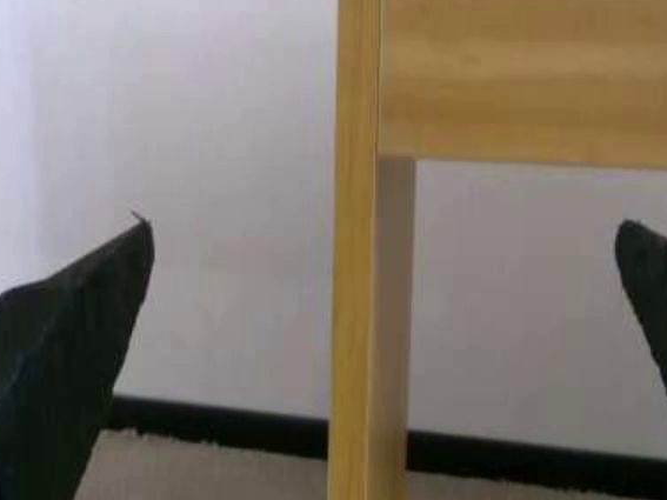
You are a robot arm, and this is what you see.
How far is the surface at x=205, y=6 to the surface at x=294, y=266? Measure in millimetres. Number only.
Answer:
339
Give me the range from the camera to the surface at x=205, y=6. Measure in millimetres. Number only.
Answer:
899
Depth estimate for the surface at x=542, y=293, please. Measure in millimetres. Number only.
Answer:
868
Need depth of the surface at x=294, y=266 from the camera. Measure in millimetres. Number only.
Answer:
928
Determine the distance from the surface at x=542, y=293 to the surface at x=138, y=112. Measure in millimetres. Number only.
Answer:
684
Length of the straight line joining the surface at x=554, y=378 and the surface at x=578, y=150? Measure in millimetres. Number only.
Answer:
734
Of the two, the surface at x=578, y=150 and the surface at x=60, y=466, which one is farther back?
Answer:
surface at x=578, y=150
